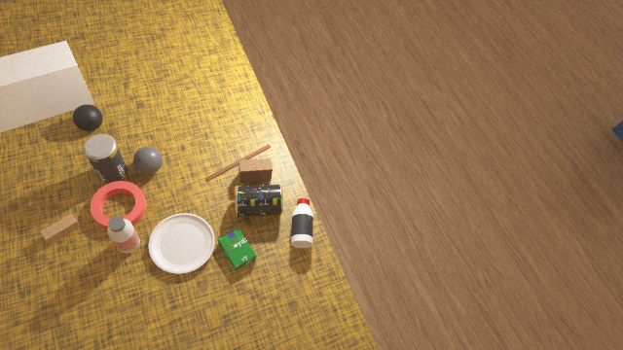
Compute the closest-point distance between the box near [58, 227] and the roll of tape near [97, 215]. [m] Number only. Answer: 0.032
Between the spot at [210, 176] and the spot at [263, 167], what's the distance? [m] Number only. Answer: 0.138
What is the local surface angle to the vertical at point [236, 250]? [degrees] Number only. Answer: 90
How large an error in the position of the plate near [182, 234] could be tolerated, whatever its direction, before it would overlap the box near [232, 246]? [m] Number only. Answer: 0.008
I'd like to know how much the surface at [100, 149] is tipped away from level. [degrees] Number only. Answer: 0
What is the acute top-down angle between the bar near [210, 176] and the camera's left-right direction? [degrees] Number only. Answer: 38
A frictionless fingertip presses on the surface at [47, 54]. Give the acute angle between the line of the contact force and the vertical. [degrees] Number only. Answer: 0
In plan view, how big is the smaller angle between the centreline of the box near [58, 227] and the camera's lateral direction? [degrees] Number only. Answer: 42
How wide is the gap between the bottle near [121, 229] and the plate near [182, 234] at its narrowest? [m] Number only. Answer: 0.022
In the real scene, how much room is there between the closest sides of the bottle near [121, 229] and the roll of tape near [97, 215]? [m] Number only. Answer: 0.009
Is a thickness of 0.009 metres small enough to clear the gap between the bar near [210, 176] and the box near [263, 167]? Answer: Yes.
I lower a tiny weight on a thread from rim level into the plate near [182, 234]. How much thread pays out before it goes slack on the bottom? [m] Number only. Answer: 0.011
